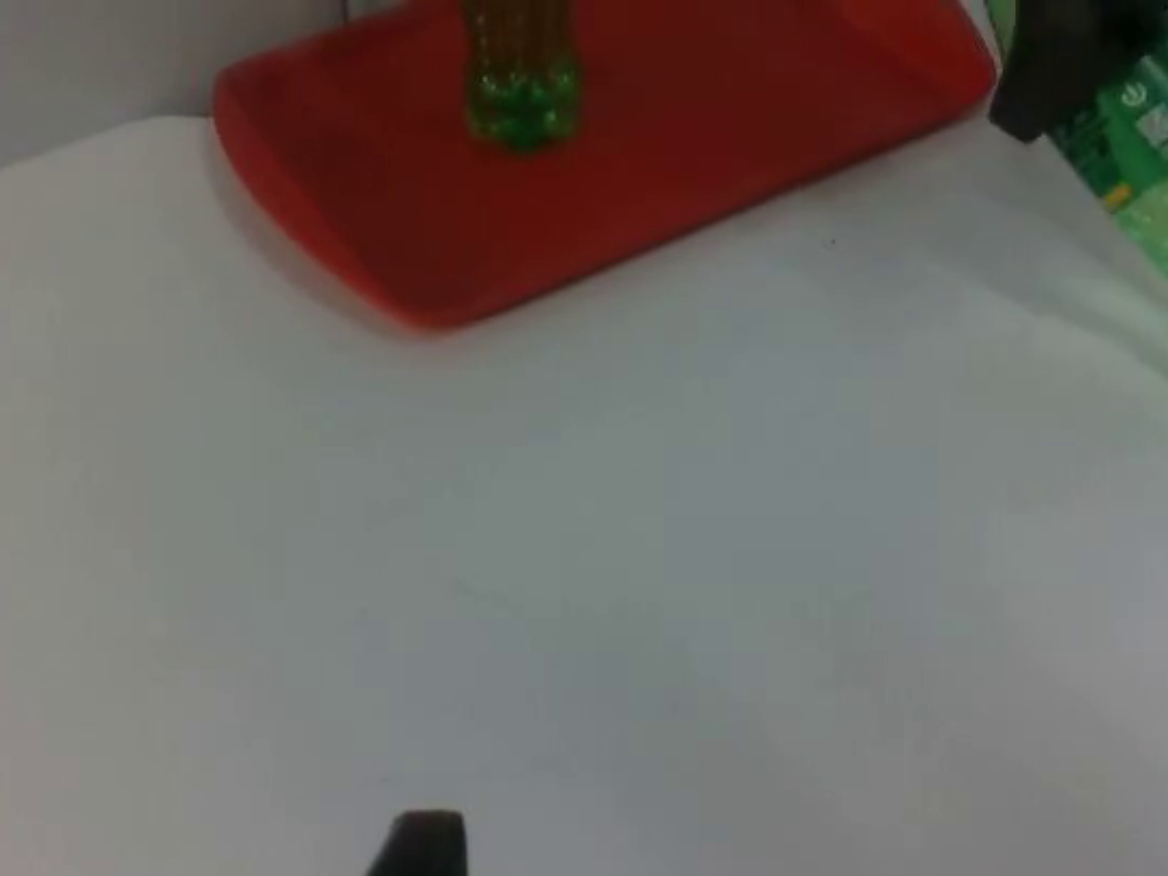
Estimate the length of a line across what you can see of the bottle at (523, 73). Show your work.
Real size ≈ 5.7 cm
Edge pixels: (467, 76), (579, 72)
Size in pixels = √((579 − 467)² + (76 − 72)²) = 112 px
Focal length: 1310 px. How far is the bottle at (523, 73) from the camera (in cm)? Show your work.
Distance = focal length × real size ÷ size in pixels = 1310 × 5.7 ÷ 112 = 66.7 cm
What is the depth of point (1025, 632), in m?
0.482
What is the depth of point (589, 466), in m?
0.548
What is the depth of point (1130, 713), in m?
0.457
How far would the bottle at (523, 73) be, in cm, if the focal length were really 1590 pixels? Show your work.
Distance = focal length × real size ÷ size in pixels = 1590 × 5.7 ÷ 112 = 80.9 cm
